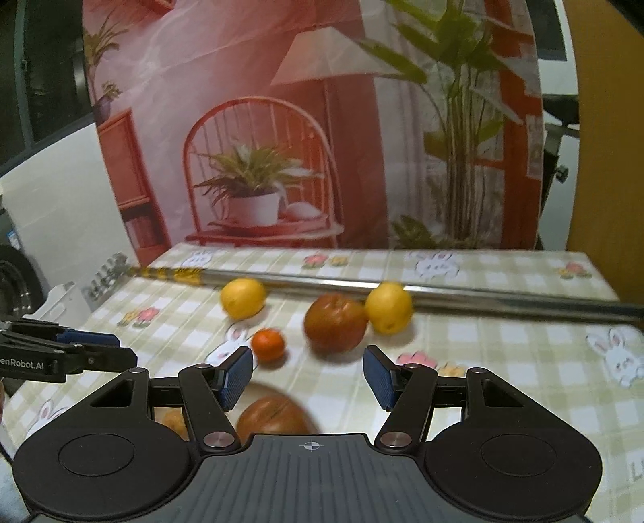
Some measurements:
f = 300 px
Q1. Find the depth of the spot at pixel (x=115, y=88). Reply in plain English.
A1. The spot at pixel (x=115, y=88) sits about 0.631 m away.

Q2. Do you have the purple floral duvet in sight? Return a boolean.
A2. false

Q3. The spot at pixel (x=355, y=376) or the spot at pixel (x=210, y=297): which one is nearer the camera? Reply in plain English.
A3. The spot at pixel (x=355, y=376).

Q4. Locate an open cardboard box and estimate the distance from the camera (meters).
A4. I'd need a view that shows the open cardboard box, and this one doesn't.

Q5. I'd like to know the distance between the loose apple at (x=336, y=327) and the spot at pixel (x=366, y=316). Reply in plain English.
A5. Just about 0.038 m.

